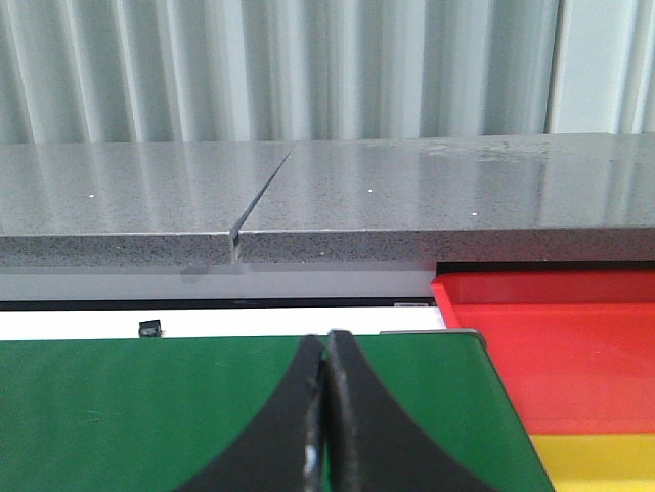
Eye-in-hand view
How far away from the viewer does the spot at (546, 345) sit? No need to be exact. Don't use digits. Nineteen inches.
Would you say the spot at (73, 141) or the spot at (376, 458) is farther from the camera? The spot at (73, 141).
Is the spot at (450, 43) in excess of 20 inches from the lens? Yes.
Camera-to-spot at (118, 113) range? No need to be exact. Don't use digits. Forty-five inches.
Assess if the spot at (104, 413) is at a larger distance from the camera than the spot at (87, 39). No.
